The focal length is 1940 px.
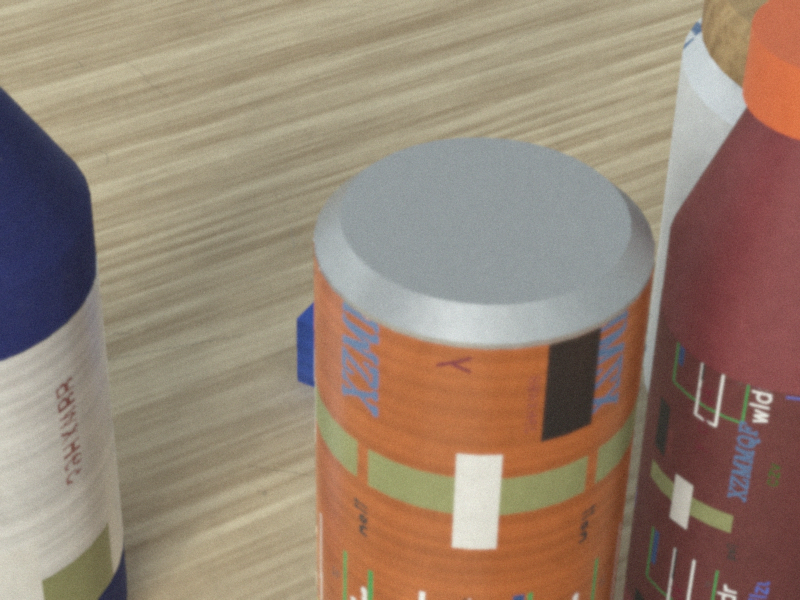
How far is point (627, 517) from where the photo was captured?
0.439m

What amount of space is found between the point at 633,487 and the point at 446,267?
0.173m

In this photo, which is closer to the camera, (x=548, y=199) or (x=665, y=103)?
(x=548, y=199)

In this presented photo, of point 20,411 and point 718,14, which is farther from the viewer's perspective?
point 718,14

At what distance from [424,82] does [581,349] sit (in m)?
0.312

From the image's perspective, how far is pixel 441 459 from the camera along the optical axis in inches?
11.61

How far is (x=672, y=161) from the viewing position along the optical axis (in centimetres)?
42.9

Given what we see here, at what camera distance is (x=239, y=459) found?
0.452m

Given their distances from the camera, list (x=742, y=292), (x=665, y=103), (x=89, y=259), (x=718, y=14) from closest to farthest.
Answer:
(x=742, y=292) → (x=89, y=259) → (x=718, y=14) → (x=665, y=103)

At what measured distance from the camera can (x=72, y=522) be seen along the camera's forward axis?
1.236 feet

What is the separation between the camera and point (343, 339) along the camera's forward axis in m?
0.294

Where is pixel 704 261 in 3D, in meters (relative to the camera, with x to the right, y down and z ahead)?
(0.053, -0.007, 0.339)

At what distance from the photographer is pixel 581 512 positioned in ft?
1.012

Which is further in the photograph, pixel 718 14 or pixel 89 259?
pixel 718 14

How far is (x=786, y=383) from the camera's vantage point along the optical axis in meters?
0.338

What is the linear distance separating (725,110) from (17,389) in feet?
0.509

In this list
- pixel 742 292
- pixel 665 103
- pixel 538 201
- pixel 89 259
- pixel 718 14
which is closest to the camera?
pixel 538 201

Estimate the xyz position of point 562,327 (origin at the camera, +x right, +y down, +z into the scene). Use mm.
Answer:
(24, 4, 282)

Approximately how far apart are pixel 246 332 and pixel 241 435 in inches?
1.54

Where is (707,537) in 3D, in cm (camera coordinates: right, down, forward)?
(5.8, 4.5, 36.6)

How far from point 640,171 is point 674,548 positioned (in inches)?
7.75

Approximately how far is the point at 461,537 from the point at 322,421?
0.097 ft

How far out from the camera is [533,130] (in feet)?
1.862
